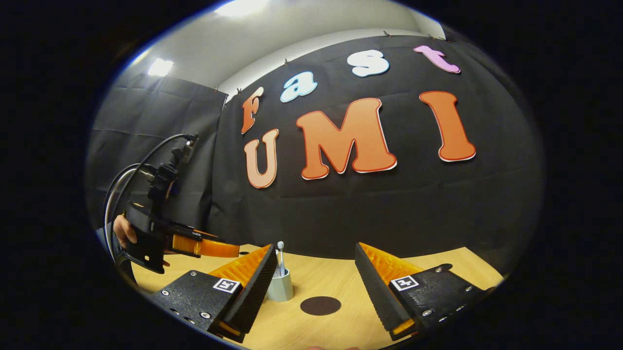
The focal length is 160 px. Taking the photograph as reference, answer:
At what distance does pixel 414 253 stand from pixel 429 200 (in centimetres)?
22.0

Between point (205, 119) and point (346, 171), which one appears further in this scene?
point (205, 119)

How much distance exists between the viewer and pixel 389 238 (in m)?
0.45

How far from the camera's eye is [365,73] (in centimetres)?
47.8

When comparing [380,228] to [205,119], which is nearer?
[380,228]

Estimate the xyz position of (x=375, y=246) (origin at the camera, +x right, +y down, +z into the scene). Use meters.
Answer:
(0.216, 0.267, 0.472)

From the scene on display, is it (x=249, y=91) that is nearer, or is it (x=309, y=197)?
(x=309, y=197)

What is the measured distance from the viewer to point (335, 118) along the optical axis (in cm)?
54.4

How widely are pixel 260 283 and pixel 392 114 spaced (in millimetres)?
570

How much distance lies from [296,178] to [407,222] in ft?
1.54

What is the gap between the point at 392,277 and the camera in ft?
0.25

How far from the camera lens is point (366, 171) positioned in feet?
1.61

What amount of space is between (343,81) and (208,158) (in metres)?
1.04

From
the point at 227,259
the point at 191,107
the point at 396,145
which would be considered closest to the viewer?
the point at 396,145

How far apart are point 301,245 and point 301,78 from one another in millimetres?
937

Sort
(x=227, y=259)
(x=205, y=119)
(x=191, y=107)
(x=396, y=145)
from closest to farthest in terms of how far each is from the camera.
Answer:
(x=396, y=145)
(x=227, y=259)
(x=191, y=107)
(x=205, y=119)

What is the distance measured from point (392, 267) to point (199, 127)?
1.32 metres

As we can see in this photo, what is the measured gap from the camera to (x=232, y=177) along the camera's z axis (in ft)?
2.97

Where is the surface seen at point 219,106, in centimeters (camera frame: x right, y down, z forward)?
(-80.4, -71.2, 102.5)

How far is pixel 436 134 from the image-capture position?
36.0 centimetres

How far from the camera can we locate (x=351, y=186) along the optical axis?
522mm

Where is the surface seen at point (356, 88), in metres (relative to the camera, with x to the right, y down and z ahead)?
(0.170, -0.410, 0.501)

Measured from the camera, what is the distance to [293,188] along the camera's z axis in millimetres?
657
